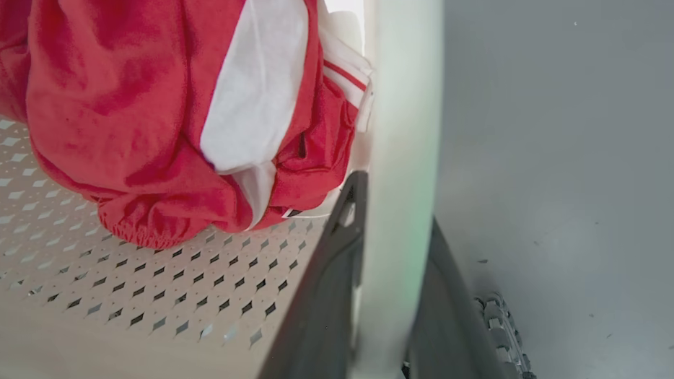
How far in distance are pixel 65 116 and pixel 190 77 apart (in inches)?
2.77

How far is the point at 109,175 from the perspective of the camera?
0.215 m

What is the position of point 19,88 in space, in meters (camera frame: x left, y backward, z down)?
(0.182, -0.213, -0.058)

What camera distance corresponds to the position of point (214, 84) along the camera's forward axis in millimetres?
213

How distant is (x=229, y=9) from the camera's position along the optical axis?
203 mm

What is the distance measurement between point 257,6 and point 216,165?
0.099 m

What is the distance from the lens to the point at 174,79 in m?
0.207

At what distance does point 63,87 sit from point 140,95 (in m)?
0.039

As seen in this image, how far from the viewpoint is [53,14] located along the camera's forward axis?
0.654ft

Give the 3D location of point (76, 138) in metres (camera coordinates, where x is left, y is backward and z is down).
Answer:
(0.147, -0.213, -0.029)

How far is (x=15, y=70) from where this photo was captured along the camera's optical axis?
210 millimetres

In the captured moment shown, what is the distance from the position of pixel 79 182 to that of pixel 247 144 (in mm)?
98

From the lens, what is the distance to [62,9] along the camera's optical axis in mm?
198

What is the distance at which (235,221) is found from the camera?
235 mm

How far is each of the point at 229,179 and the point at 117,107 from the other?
0.237 ft

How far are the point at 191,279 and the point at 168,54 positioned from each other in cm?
14.1

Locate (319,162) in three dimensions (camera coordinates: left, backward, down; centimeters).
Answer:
(1.2, -24.3, -1.9)

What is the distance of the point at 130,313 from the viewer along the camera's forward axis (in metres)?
0.230
